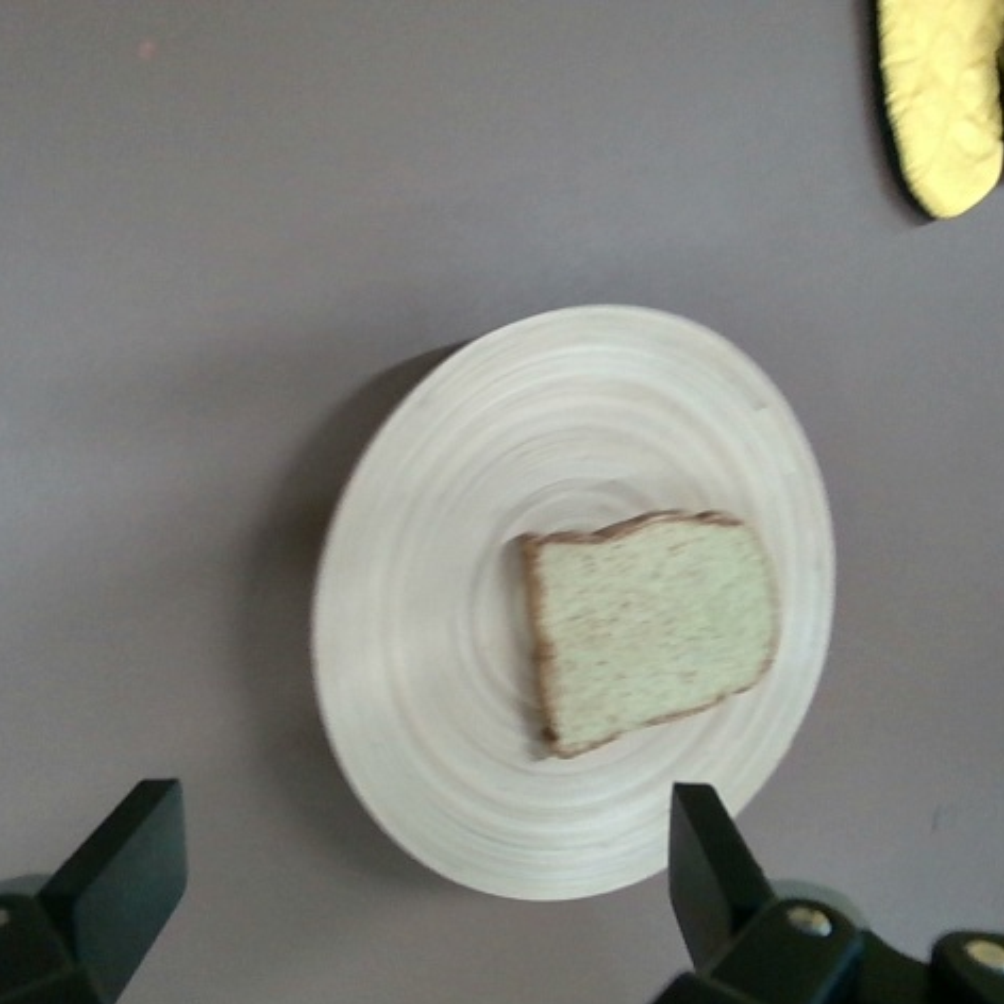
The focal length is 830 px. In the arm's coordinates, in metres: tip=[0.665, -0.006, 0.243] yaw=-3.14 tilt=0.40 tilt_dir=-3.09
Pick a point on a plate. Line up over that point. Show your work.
Plate: pixel (592, 415)
Where the gripper would land: (257, 622)
Error right in the image ≈ 0.167 m
Error up in the image ≈ 0.097 m
Image right, in the arm's axes = (cos(yaw), sin(yaw)) = (cos(-3.14), sin(-3.14)) = (-1.000, -0.002)
Image up, in the arm's axes = (-sin(yaw), cos(yaw)) = (0.002, -1.000)
Move = error right · image right + error up · image up = 0.167 · (-1.000, -0.002) + 0.097 · (0.002, -1.000) = (-0.167, -0.097) m
Goal = tip + move = (0.665, -0.006) + (-0.167, -0.097) = (0.498, -0.103) m
Distance to move = √((-0.167)² + (-0.097)²) = 0.193 m
Lined up already (within 0.02 m)? 0.193 ≥ 0.02, so no
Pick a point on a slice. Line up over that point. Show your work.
Slice: pixel (654, 607)
Where the gripper would land: (257, 622)
Error right in the image ≈ 0.201 m
Error up in the image ≈ -0.004 m
Image right, in the arm's axes = (cos(yaw), sin(yaw)) = (cos(-3.14), sin(-3.14)) = (-1.000, -0.002)
Image up, in the arm's axes = (-sin(yaw), cos(yaw)) = (0.002, -1.000)
Move = error right · image right + error up · image up = 0.201 · (-1.000, -0.002) + (-0.004) · (0.002, -1.000) = (-0.201, 0.004) m
Goal = tip + move = (0.665, -0.006) + (-0.201, 0.004) = (0.464, -0.002) m
Distance to move = √((-0.201)² + 0.004²) = 0.201 m
Lined up already (within 0.02 m)? 0.201 ≥ 0.02, so no
